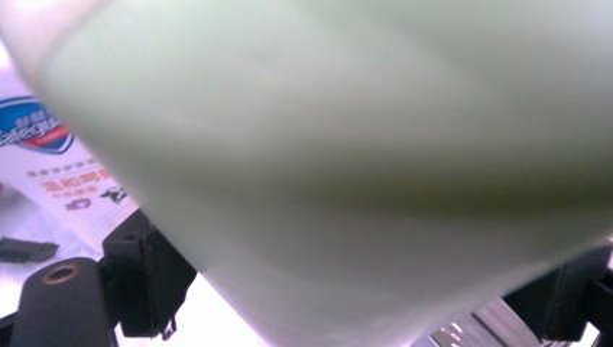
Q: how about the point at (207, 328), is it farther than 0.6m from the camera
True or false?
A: false
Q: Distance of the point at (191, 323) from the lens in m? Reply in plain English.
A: The camera depth at the point at (191, 323) is 0.257m.
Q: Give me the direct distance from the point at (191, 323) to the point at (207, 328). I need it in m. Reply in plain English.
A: The estimated distance from the point at (207, 328) to the point at (191, 323) is 0.014m.
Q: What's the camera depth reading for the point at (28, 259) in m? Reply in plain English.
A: Seen from the camera, the point at (28, 259) lies at a depth of 0.269m.
